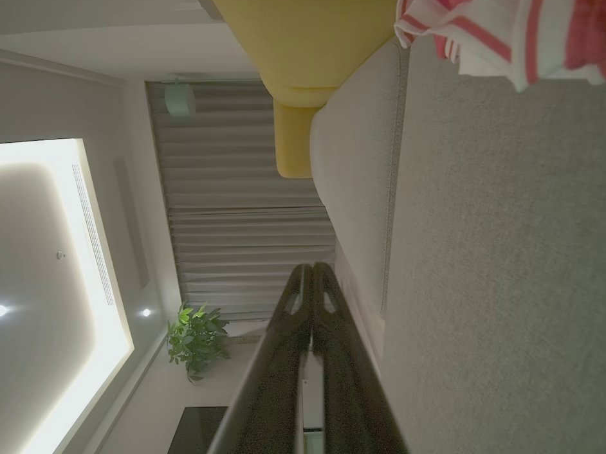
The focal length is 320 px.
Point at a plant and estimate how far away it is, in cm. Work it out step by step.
Pixel: (195, 335)
Endpoints: (167, 345), (222, 341)
Size in pixels = √((222 - 167)² + (345 - 341)²) = 55 px
Physical size ≈ 57.2 cm
Distance from the camera = focal length × physical size / size in pixels = 320 × 57.2 / 55 = 332.8 cm
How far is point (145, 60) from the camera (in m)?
2.284
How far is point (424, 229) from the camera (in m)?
0.290
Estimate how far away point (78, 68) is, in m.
2.466
